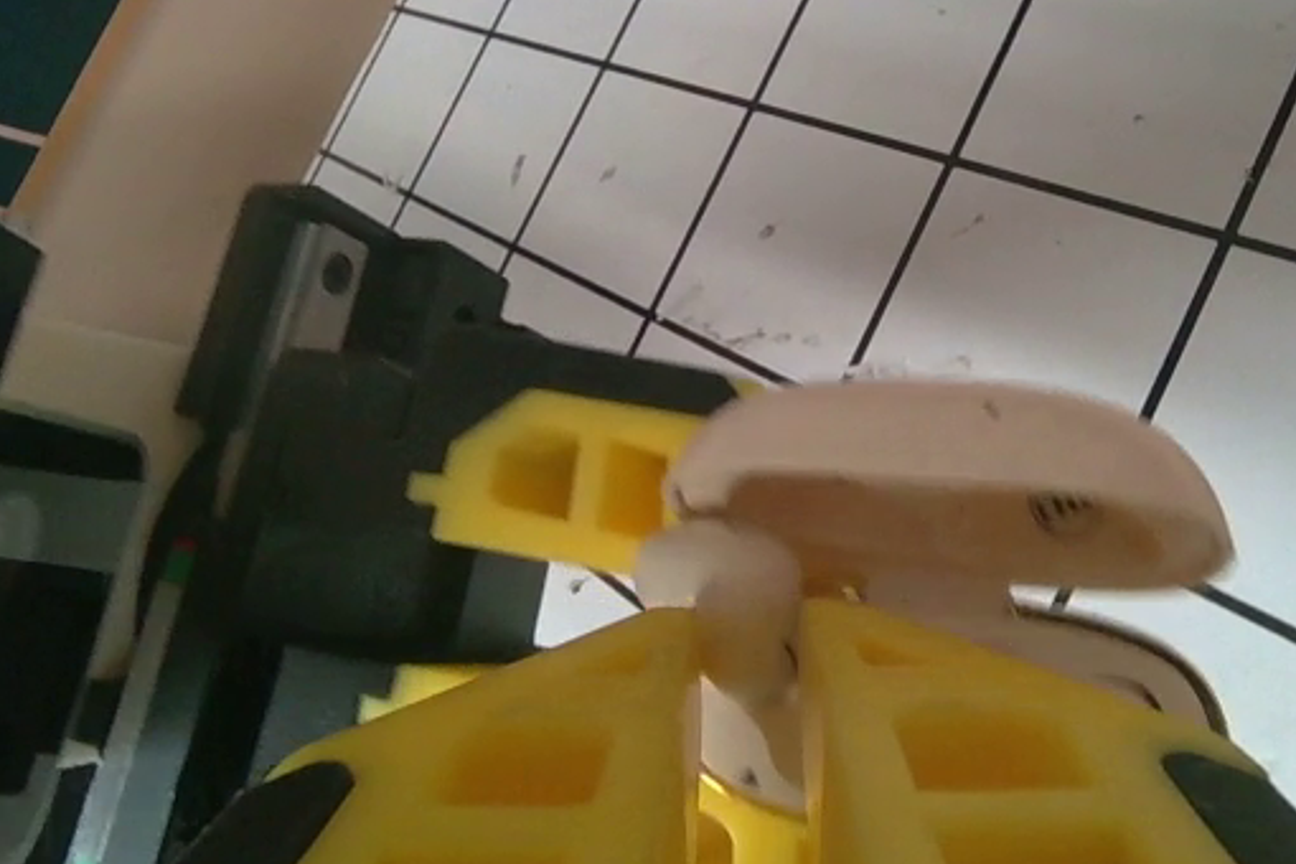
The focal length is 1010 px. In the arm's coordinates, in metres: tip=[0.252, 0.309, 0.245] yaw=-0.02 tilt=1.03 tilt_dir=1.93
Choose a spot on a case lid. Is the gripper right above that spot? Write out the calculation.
Case lid: at (956, 481)
Where the gripper would land: (748, 657)
Error right in the image ≈ 0.021 m
Error up in the image ≈ 0.014 m
Image right, in the arm's axes = (cos(yaw), sin(yaw)) = (cos(-0.02), sin(-0.02)) = (1.000, -0.020)
Image up, in the arm's axes = (-sin(yaw), cos(yaw)) = (0.020, 1.000)
Move = error right * image right + error up * image up = 0.021 * (1.000, -0.020) + 0.014 * (0.020, 1.000) = (0.021, 0.014) m
Target = tip + move = (0.252, 0.309) + (0.021, 0.014) = (0.273, 0.323) m
Distance to move = sqrt(0.021^2 + 0.014^2) = 0.025 m
Lined up (within 0.02 m)? 0.025 >= 0.02, so no
